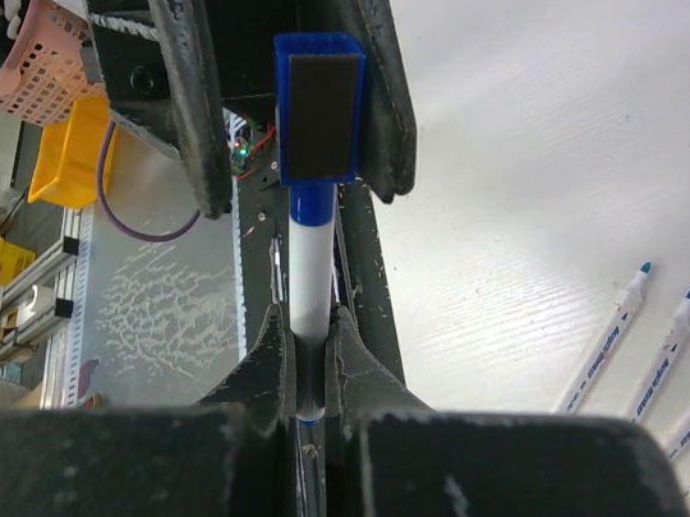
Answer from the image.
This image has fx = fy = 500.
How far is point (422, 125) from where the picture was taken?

Estimated at 415 mm.

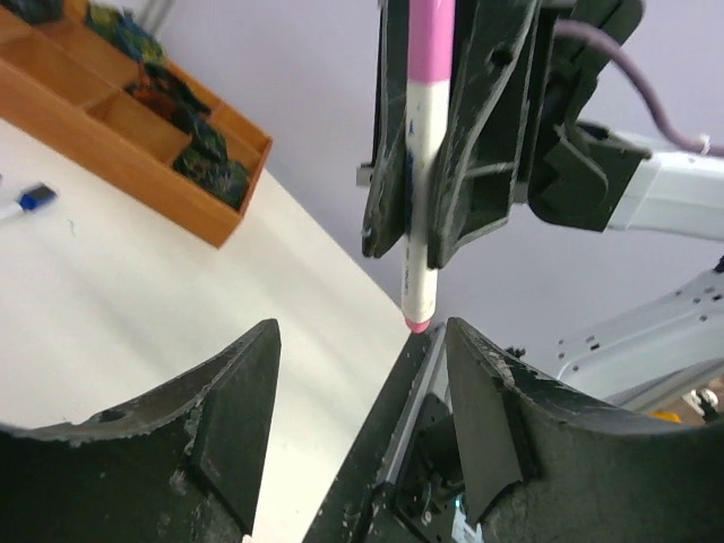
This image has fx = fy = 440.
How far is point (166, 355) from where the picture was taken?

Estimated at 345 mm.

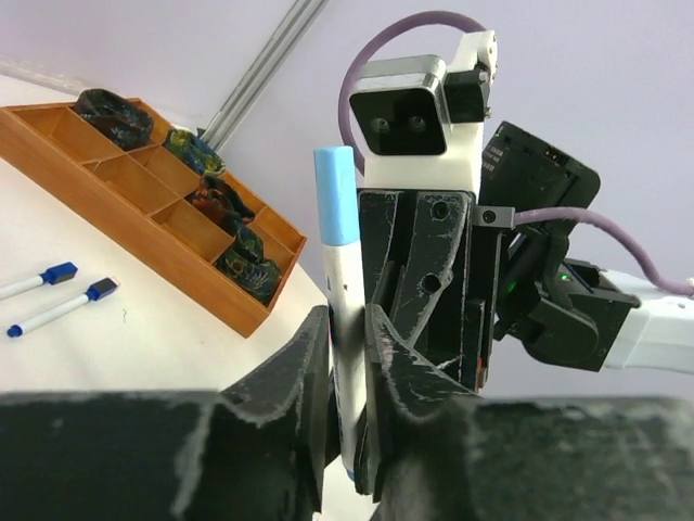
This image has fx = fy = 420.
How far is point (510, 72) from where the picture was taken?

Estimated at 657 mm.

